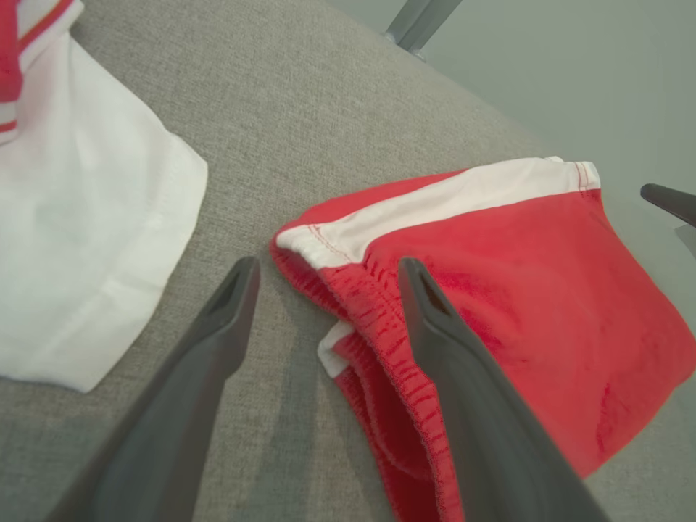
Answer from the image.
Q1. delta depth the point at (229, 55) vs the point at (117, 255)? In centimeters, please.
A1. Just about 7.0 cm.

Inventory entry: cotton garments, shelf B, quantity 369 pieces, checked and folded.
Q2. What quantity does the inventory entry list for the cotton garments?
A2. 369 pieces

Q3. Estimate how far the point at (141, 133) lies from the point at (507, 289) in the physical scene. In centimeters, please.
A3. My estimate is 18.6 cm.

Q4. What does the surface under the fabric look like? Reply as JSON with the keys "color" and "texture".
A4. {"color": "grey", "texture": "woven, cloth-like"}

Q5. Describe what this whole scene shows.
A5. Two dark gripper fingers reach in from the bottom of the view, near a crumpled red piece of fabric with a white band along one edge. More fabric, mostly white with some red, lies at the left. Everything rests on a grey textured surface, with a smooth pale grey-green area beyond it.

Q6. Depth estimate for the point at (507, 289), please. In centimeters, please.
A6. The point at (507, 289) sits about 19.4 cm away.

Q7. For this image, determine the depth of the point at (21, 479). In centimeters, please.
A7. 8.6 cm.

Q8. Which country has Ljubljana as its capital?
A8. Slovenia

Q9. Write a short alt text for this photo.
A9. Gripper fingers over red and white fabric

